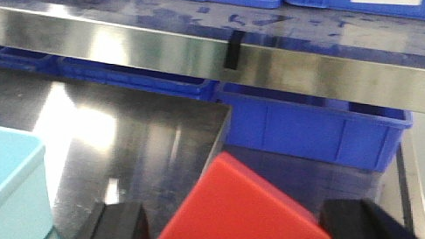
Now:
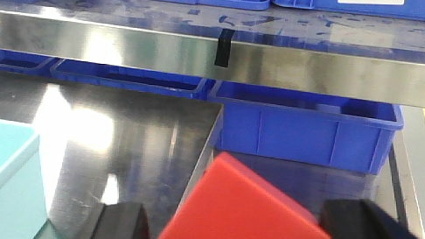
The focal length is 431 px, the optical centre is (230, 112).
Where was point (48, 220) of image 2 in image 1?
[53, 227]
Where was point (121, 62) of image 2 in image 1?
[128, 62]
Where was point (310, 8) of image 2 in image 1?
[322, 7]
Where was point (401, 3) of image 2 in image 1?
[417, 3]
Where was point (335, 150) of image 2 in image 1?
[343, 147]
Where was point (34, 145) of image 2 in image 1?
[40, 155]
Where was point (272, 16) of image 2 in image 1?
[283, 15]
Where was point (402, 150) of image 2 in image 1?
[410, 149]
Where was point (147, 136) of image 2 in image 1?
[153, 139]
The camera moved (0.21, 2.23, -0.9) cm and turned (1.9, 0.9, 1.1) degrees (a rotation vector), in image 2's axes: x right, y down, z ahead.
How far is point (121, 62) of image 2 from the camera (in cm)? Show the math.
Match in image 1: (128, 62)
Lens distortion: small
With the camera's turn undone = (128, 62) rotated by (-1.9, -0.9, -1.1) degrees = (120, 78)
Parallax in y = 78 − 62 = 16 px
Pixels from centre = 78 − 112 = -34 px
Depth = (focal length × move down − pixels from centre × move ahead) ÷ parallax = (431 × 2.23 − (-34) × (-0.9)) ÷ 16 = (961.13 − 30.6) ÷ 16 = 930.53 ÷ 16 = 58.2 cm
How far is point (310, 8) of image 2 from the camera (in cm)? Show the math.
Match in image 1: (322, 7)
Lens distortion: small
With the camera's turn undone = (322, 7) rotated by (-1.9, -0.9, -1.1) degrees = (312, 21)
Parallax in y = 21 − 8 = 13 px
Pixels from centre = 21 − 112 = -91 px
Depth = (focal length × move down − pixels from centre × move ahead) ÷ parallax = (431 × 2.23 − (-91) × (-0.9)) ÷ 13 = (961.13 − 81.9) ÷ 13 = 879.23 ÷ 13 = 67.6 cm
